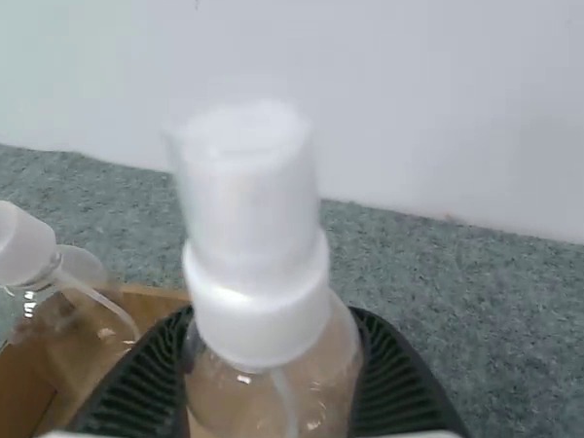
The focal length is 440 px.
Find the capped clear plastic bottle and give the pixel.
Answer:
(268,397)

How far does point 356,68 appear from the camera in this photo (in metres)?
0.310

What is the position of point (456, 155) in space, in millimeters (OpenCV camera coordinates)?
(128, -50, 341)

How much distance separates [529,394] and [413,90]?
212 millimetres

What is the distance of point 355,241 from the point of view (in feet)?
1.161

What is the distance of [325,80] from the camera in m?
0.323

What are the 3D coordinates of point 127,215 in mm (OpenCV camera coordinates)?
(-143, -3, 384)

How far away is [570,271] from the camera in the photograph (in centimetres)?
32.8

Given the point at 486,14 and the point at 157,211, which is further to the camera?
the point at 157,211

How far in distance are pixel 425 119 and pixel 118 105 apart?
26.1cm

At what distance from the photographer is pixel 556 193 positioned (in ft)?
1.124

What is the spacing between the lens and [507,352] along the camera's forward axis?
283mm

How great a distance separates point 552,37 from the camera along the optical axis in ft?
0.888

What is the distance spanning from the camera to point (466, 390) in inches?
10.52

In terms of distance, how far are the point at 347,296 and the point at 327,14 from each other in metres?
0.194

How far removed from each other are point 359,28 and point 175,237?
8.37 inches

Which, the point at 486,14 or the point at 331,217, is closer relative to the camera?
the point at 486,14
